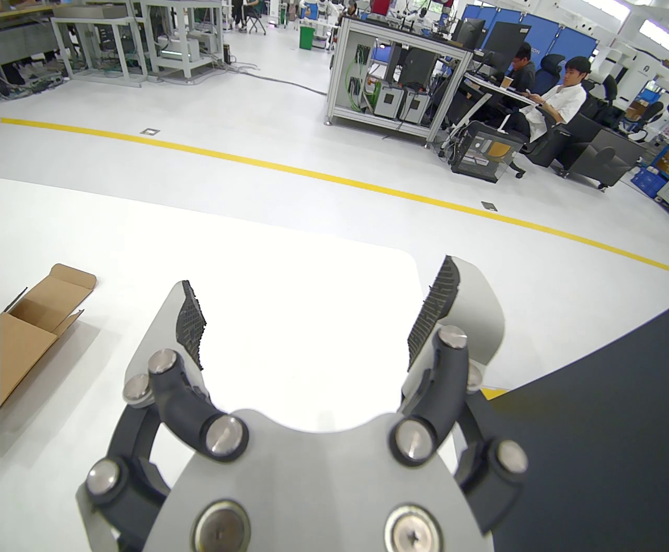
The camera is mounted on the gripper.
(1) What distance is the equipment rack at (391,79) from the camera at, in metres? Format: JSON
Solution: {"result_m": 2.68}
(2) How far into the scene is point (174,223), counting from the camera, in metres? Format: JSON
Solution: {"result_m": 0.45}
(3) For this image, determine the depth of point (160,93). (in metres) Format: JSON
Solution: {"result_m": 2.64}
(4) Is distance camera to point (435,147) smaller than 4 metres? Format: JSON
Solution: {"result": true}
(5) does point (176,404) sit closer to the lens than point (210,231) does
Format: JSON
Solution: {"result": true}
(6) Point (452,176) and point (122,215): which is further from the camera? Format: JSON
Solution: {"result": "point (452,176)"}
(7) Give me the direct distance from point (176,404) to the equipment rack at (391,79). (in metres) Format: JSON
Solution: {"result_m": 3.46}
